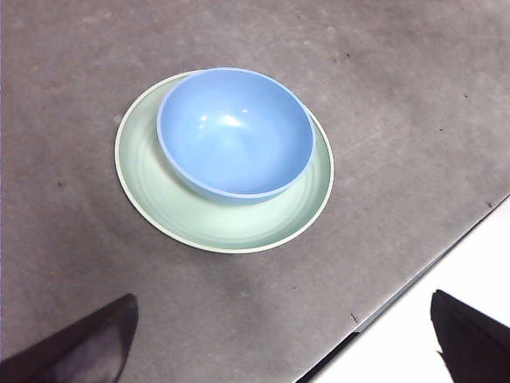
(1) In the frame, which way do you look from the blue bowl at (x=236, y=132) to find the green plate at (x=208, y=225): down or up? Format: JSON
Solution: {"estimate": "down"}
(2) Seen in this image, does the gripper lie right or left of the blue bowl at (x=236, y=132)? Format: JSON
Solution: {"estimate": "right"}
(3) To withdraw sideways from the green plate at (x=208, y=225), should the gripper move to the left or to the right? Format: JSON
Solution: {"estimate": "right"}
(4) Say the robot moves its gripper 90 mm forward in the direction it's pointing. Would the fingertips end up short of where they'd be level with the green plate at (x=208, y=225)? Format: JSON
Solution: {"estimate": true}
